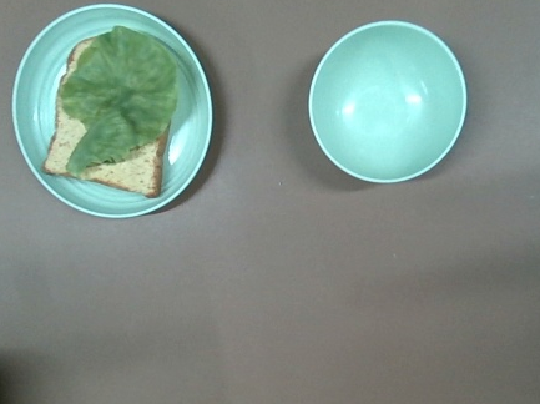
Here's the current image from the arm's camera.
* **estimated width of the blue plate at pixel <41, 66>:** 19.7 centimeters
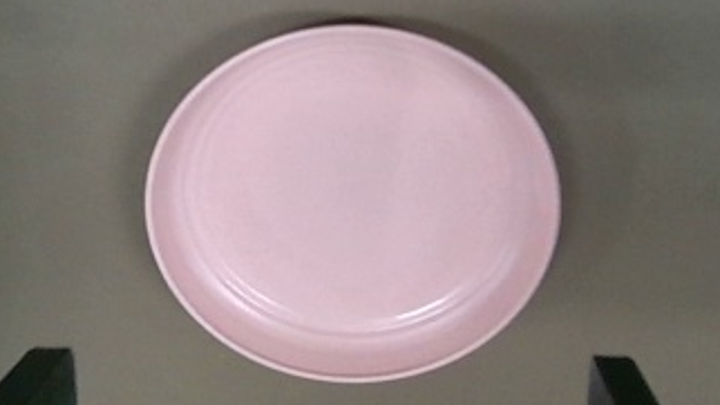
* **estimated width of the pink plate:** 20.2 centimeters
